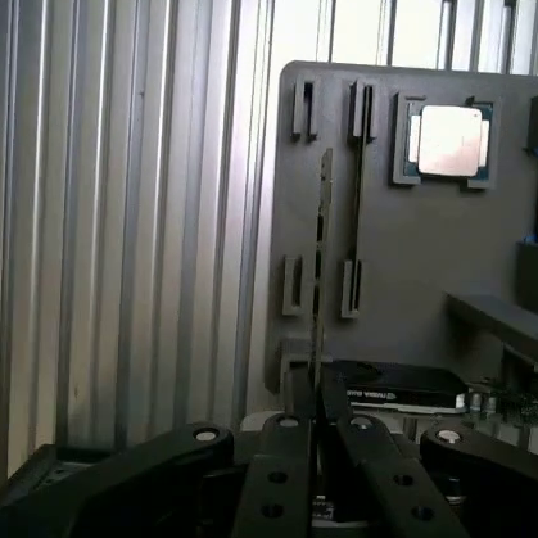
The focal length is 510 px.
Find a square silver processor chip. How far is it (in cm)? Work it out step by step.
Location: (450, 141)
Edge pixels: (447, 105), (447, 175)
Apparent size = 175 - 105 = 70 px
Actual size ~ 4.3 cm
Distance from the camera = focal length * actual size / apparent size = 510 * 4.3 / 70 = 31.3 cm
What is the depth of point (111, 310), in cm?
33.7
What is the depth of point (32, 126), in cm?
33.0
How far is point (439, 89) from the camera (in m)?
0.324
